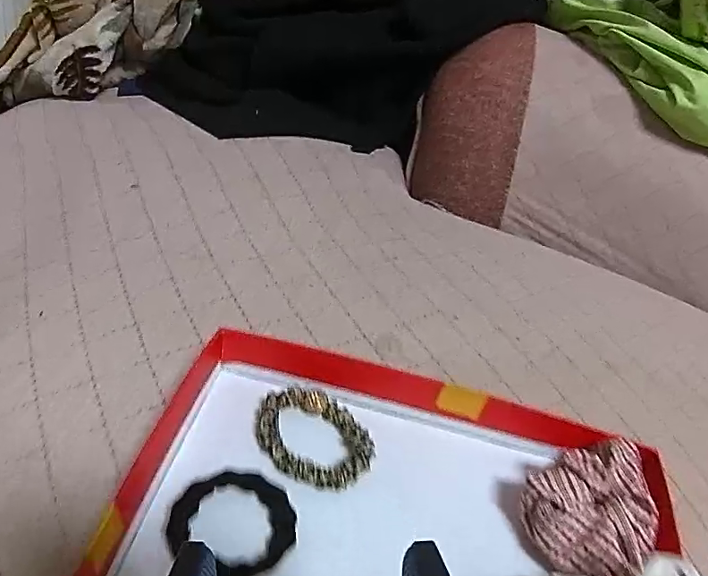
nearer item, the spot at pixel x=76, y=39 vs the spot at pixel x=423, y=421: spot at pixel x=423, y=421
3D distance between the spot at pixel x=327, y=353 and the spot at pixel x=423, y=421 (centimeters): 6.4
lens-to-spot at pixel x=327, y=353 distance (centimeters): 28.6
more distant of the spot at pixel x=266, y=301 / the spot at pixel x=452, y=203: spot at pixel x=452, y=203
